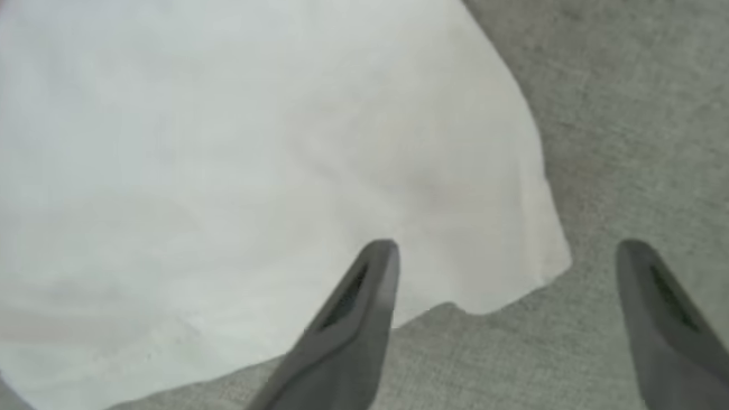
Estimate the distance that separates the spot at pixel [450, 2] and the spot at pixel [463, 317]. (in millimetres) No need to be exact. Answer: 70 mm
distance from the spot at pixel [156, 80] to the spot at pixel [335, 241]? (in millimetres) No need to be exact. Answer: 47 mm
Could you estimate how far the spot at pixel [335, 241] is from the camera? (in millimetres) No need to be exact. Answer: 126 mm
